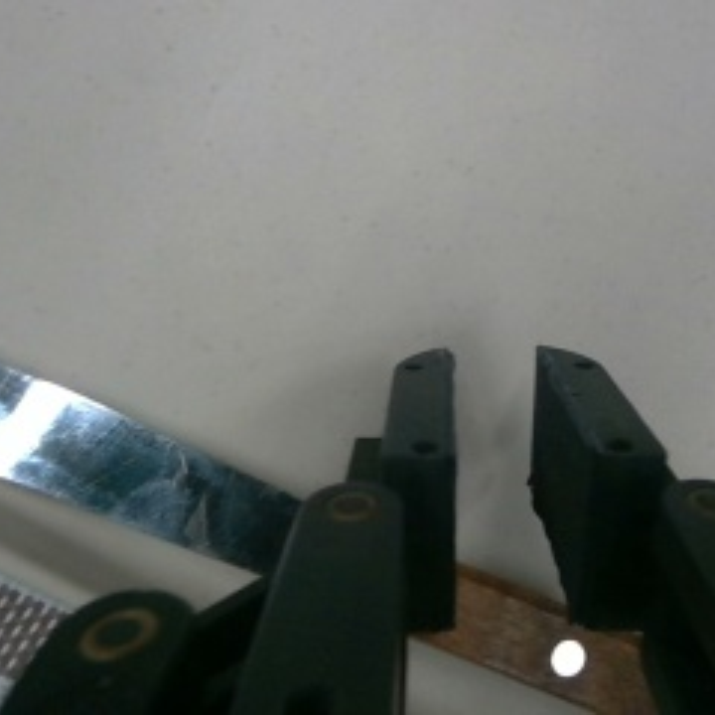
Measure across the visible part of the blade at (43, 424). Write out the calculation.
Real size: about 1.6 cm
Edges: (21, 485), (58, 387)
Size in the image = sqrt((58 - 21)^2 + (485 - 387)^2) = 105 px
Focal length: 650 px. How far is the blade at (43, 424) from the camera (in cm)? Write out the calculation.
Distance = focal length * real size / size in the image = 650 * 1.6 / 105 = 9.9 cm
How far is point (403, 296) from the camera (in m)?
0.12
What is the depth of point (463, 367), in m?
0.12
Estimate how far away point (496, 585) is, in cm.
10.5
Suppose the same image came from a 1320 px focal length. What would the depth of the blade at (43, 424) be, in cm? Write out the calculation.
Distance = focal length * real size / size in the image = 1320 * 1.6 / 105 = 20.1 cm
